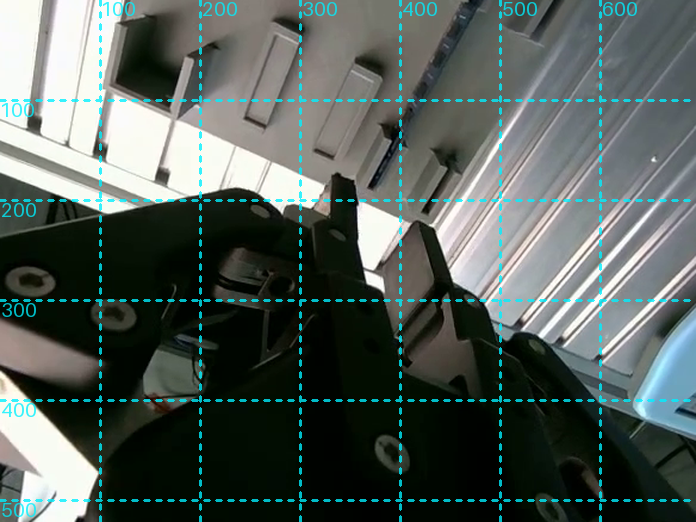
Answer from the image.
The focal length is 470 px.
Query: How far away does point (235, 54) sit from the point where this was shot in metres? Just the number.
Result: 0.256
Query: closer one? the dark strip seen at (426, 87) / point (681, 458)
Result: dark strip seen at (426, 87)
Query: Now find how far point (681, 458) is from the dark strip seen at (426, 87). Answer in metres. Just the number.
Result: 1.787
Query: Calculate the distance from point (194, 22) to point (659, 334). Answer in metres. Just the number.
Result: 0.375
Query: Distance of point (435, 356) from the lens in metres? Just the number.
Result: 0.116
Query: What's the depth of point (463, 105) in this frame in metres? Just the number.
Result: 0.271
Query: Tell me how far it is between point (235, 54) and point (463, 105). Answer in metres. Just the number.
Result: 0.131
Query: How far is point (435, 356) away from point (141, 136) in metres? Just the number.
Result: 0.248
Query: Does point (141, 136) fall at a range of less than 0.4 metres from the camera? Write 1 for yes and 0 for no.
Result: 1
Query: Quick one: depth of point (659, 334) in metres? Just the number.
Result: 0.349
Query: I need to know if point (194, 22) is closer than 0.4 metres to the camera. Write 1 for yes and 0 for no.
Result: 1
